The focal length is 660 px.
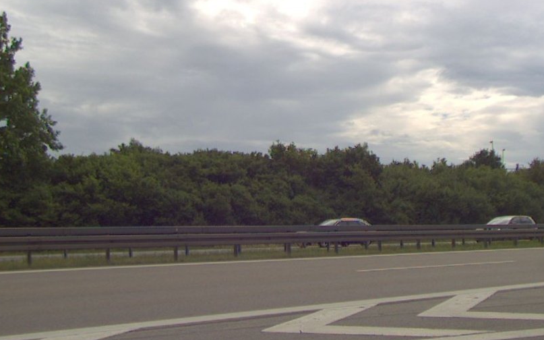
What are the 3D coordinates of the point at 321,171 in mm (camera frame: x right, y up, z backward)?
(3836, -104, -51908)

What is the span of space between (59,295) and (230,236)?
9352mm

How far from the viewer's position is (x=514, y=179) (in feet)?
216

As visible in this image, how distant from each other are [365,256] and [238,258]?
3687 mm

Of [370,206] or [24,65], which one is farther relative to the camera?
[370,206]

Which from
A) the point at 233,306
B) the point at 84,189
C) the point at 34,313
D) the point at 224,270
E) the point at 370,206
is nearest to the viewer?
the point at 34,313

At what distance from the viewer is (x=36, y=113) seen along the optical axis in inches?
1503

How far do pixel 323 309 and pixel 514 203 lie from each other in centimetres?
5585

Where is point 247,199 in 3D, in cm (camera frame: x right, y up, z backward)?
(-155, -178, -4149)

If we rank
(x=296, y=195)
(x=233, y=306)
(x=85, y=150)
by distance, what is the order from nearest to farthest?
(x=233, y=306) → (x=85, y=150) → (x=296, y=195)

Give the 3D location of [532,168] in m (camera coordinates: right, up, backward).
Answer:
(27.92, 0.12, -71.38)

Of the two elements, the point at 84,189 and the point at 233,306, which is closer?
the point at 233,306

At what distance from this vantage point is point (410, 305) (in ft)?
31.1

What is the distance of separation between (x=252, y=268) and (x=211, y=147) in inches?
1324

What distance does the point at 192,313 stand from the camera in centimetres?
838

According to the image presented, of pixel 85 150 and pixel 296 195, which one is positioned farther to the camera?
pixel 296 195

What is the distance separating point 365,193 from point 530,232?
1274 inches

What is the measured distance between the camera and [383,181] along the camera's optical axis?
5197 centimetres

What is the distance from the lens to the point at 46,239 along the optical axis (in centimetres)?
1595

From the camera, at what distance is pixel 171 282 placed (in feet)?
37.8

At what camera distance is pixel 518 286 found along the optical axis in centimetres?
1175

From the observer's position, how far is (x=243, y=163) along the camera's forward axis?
47.3 meters

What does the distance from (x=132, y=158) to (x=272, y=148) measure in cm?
1317
